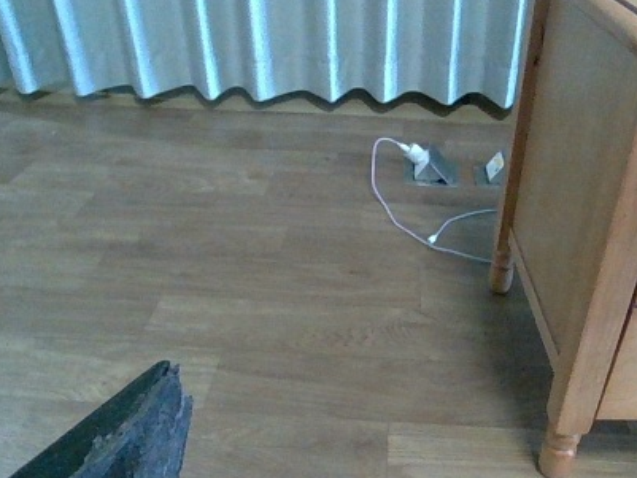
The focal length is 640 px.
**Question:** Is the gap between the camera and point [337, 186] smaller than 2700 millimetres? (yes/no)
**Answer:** yes

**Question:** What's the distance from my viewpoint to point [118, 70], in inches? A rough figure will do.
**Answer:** 70 inches from the camera.

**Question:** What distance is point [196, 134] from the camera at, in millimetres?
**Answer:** It's roughly 1624 millimetres from the lens.

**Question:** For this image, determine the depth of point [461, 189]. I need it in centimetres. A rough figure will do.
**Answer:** 134 centimetres or so.

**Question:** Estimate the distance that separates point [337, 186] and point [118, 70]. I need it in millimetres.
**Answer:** 780 millimetres or so.

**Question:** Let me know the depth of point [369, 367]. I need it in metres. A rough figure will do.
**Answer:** Roughly 0.88 metres from the viewpoint.

